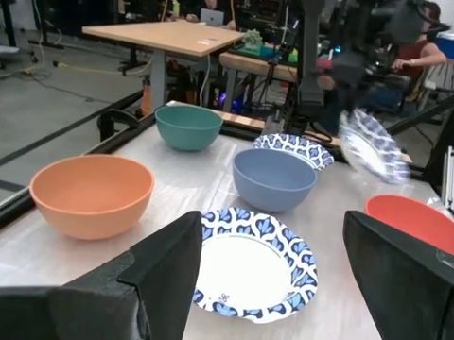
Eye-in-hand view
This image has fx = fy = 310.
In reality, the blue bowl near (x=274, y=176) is 13.7 cm wide.
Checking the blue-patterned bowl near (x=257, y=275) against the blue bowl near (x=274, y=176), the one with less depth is the blue-patterned bowl.
